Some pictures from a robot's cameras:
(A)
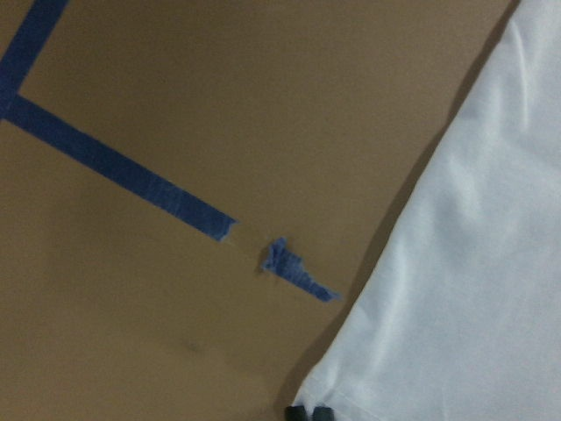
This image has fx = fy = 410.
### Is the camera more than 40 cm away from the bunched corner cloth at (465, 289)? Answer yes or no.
No

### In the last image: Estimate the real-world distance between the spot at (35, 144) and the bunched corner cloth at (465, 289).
Approx. 18.1 cm

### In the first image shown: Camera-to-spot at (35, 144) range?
Approx. 15.3 cm

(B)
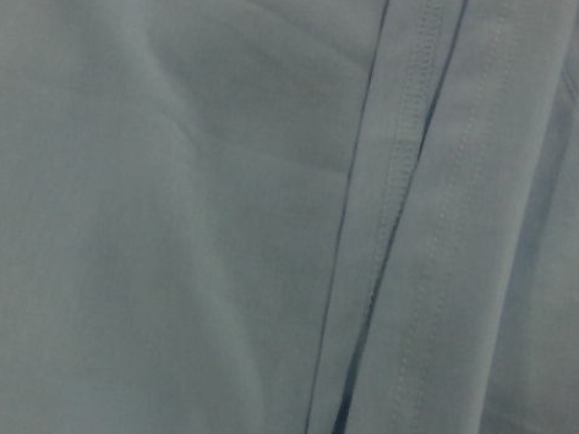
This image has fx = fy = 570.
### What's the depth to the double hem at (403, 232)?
Approx. 18.7 cm

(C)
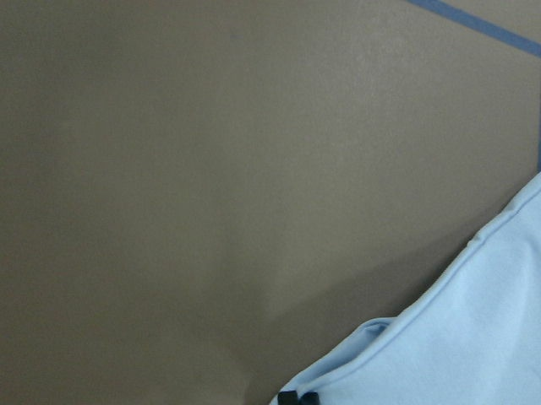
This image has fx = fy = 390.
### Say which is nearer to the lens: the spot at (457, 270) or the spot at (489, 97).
The spot at (457, 270)

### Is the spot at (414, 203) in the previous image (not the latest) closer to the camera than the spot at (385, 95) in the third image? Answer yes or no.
Yes

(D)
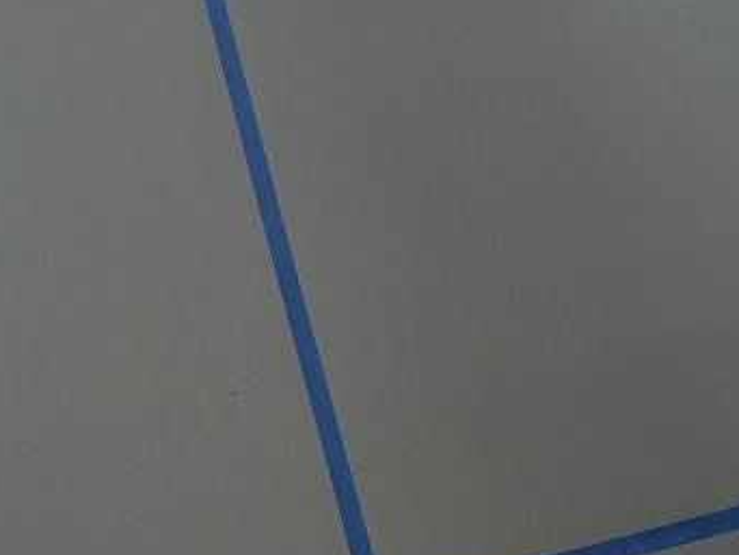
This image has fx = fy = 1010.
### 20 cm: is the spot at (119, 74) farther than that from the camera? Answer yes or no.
Yes

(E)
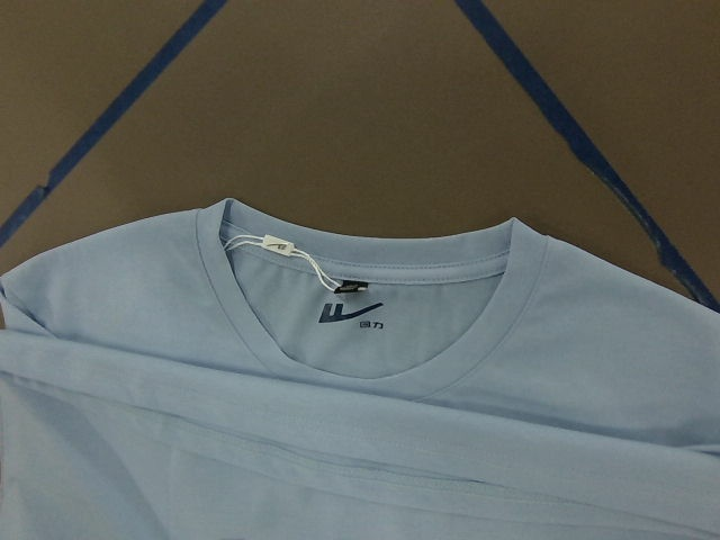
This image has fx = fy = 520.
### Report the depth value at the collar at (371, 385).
Approx. 29.8 cm

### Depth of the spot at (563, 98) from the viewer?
Approx. 25.4 cm

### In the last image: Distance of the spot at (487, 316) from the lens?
Approx. 27.7 cm

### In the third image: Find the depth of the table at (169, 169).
Approx. 18.3 cm

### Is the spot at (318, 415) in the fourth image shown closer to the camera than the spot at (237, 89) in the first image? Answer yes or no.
No

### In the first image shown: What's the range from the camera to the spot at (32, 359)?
Approx. 15.8 cm

